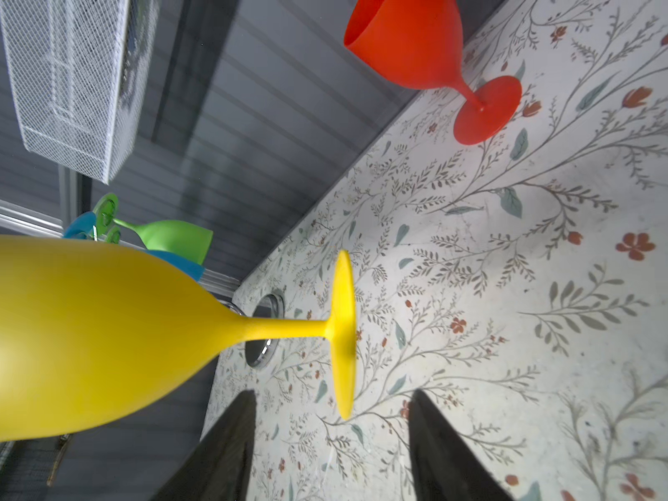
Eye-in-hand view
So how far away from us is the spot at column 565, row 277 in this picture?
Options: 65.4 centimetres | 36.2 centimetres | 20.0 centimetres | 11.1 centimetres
20.0 centimetres
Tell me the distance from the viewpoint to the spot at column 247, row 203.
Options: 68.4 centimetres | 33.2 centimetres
68.4 centimetres
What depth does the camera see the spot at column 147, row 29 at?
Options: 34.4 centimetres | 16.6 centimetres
34.4 centimetres
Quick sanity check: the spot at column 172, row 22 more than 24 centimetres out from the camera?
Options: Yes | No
Yes
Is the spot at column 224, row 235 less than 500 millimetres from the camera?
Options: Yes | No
No
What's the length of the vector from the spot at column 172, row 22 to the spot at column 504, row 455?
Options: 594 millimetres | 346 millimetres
594 millimetres
